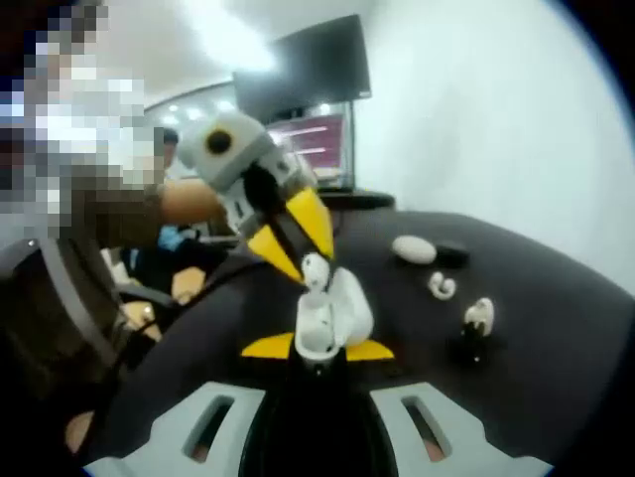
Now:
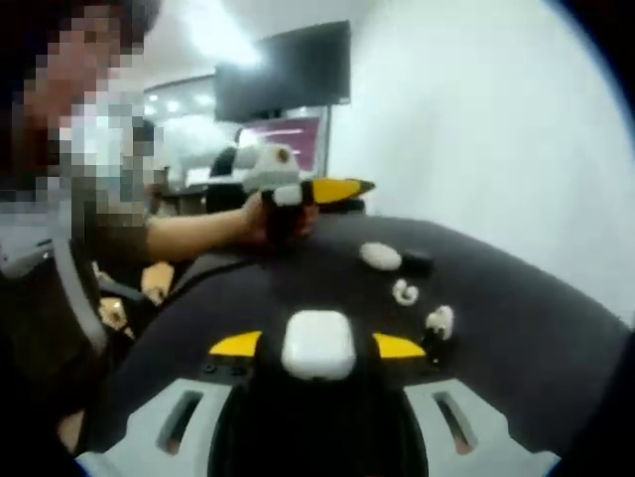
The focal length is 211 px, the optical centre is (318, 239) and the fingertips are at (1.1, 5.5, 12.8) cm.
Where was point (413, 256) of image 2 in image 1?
[448, 249]
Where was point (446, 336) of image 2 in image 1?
[487, 331]
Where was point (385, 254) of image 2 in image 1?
[419, 248]
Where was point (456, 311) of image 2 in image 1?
[497, 304]
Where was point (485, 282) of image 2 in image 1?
[523, 274]
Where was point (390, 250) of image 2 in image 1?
[423, 244]
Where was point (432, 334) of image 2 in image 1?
[471, 329]
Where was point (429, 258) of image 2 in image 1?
[464, 250]
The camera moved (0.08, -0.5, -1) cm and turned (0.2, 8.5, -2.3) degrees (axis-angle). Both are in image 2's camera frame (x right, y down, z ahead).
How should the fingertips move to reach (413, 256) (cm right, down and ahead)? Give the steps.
Same point in image 1: (448, 249)
Lens distortion: too large to triangulate
Estimated depth ≈ 27.7 cm
Right of the camera ≈ 13.5 cm
Down from the camera ≈ 2.4 cm
Offset = (right, down, depth) − fingertips = (13.5, 2.4, 27.7) − (1.1, 5.5, 12.8) = (12.4, -3.1, 14.9) cm
Is that point where the fingertips would close? no
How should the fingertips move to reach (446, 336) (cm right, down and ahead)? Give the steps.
Same point in image 1: (487, 331)
Lens distortion: too large to triangulate
Estimated depth ≈ 13.3 cm
Right of the camera ≈ 10.3 cm
Down from the camera ≈ 7.7 cm
Offset = (right, down, depth) − fingertips = (10.3, 7.7, 13.3) − (1.1, 5.5, 12.8) = (9.2, 2.2, 0.5) cm
Is that point where the fingertips would close? no
